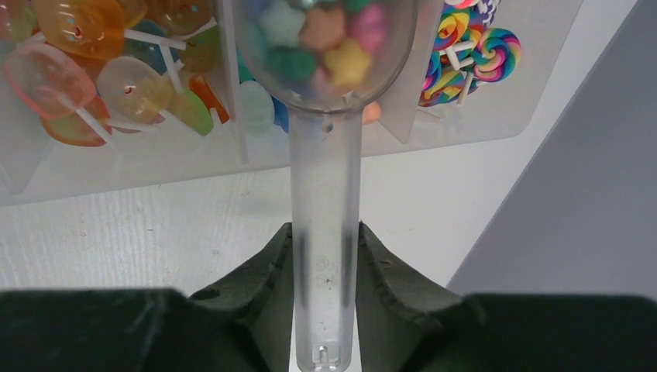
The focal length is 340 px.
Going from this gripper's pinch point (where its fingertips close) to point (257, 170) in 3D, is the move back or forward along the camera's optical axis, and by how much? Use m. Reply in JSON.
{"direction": "forward", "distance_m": 0.046}

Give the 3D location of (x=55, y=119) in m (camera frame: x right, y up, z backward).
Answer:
(-0.098, 0.025, -0.119)

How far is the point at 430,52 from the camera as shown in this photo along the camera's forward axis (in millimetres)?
130

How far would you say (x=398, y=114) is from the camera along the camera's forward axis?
153 millimetres

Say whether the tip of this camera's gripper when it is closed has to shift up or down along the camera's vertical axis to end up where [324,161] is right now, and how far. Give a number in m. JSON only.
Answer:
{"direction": "up", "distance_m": 0.027}

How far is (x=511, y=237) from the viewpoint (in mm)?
380

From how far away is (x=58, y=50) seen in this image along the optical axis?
0.106 meters

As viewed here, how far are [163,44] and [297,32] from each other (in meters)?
0.054

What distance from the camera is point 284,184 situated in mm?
209

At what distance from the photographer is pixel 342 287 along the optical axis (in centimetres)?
13.1

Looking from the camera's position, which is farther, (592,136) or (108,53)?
(592,136)

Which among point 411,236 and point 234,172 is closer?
point 234,172

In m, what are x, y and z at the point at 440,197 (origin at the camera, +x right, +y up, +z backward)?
(0.091, -0.007, -0.275)

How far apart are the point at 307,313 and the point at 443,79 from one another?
0.125m

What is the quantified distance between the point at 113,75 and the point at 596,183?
381mm

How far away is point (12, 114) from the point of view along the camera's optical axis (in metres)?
0.107

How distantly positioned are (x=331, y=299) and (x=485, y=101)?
0.446 ft

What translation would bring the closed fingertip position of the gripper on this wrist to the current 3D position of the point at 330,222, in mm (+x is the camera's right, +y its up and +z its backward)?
(2, 5, 25)

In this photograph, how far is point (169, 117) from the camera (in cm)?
13.1

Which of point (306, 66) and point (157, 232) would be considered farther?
point (157, 232)

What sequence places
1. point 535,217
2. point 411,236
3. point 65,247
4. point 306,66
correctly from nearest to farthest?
point 306,66 → point 65,247 → point 411,236 → point 535,217

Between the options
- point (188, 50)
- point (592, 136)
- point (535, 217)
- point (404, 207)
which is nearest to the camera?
point (188, 50)

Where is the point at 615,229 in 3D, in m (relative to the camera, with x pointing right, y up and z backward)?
(0.258, -0.036, -0.298)

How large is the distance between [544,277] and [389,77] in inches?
13.57

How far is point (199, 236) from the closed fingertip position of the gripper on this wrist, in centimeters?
9.9

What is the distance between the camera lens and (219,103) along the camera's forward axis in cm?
13.9

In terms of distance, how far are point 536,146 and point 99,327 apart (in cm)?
32.6
